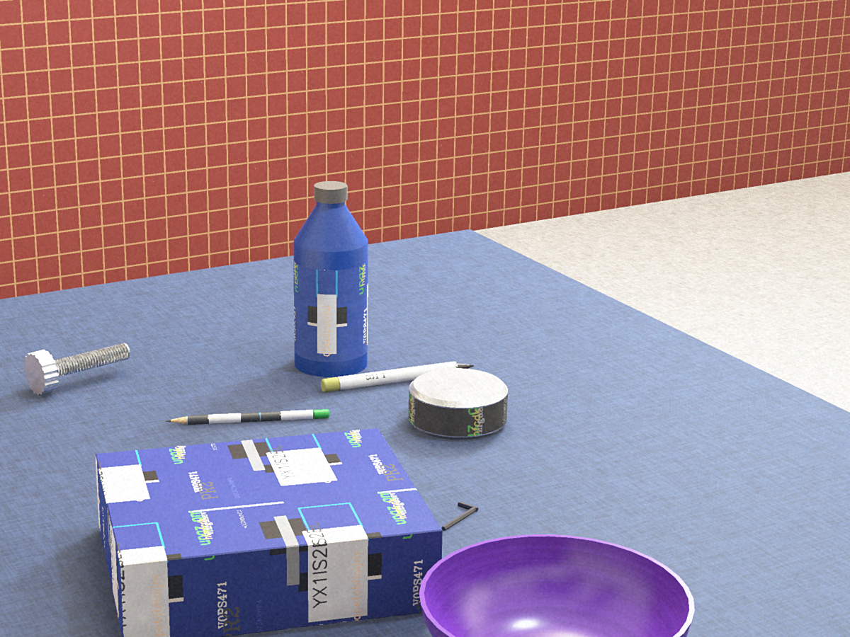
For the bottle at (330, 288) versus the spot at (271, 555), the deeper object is the bottle at (330, 288).
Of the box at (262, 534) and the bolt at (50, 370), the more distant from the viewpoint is the bolt.
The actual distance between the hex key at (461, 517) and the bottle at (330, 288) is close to 1.1ft.
